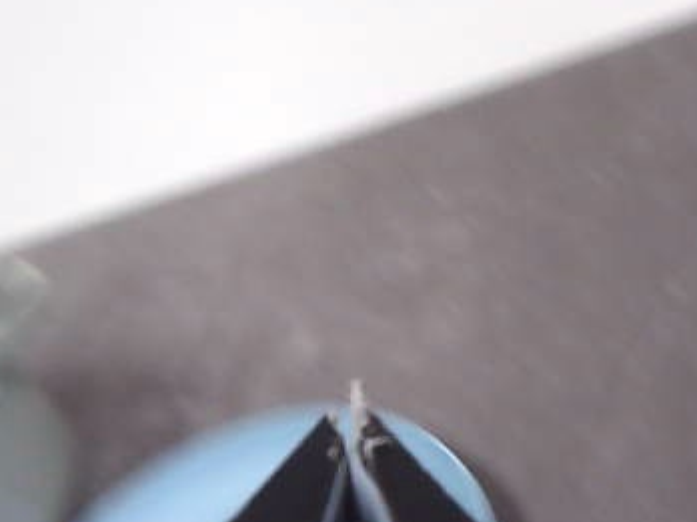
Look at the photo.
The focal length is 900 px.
distance camera pixel <399, 451>
Report lengths in centimeters.
I'd say 11.4 cm.
In terms of distance to the camera, which is greater: the plate at <177, 515> or pixel <373, 471>?
The plate at <177, 515> is deeper.
From this vantage point, how far off is pixel <83, 83> (centimeters)?
80.9 cm from the camera.
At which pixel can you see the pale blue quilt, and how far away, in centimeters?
This photo doesn't show any pale blue quilt.
